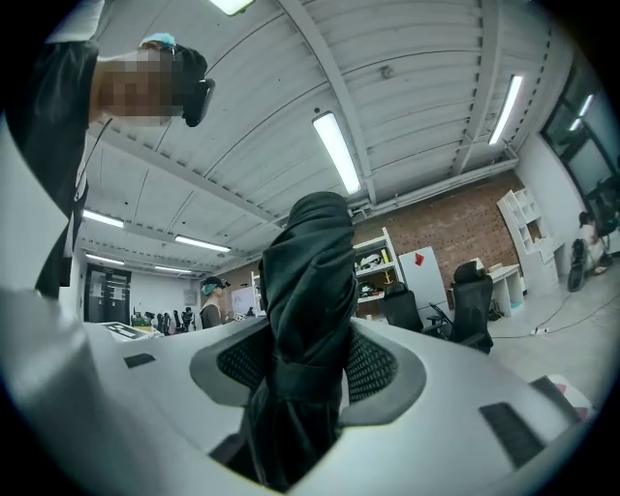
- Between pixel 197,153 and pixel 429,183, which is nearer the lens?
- Pixel 197,153.
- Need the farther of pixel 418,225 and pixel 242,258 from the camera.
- Pixel 242,258.
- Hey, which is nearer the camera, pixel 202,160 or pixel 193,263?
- Pixel 202,160.
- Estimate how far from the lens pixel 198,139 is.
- 1.18 m.
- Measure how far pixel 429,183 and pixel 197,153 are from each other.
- 4.18 m.
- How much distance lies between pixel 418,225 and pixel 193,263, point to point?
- 6.73 m.
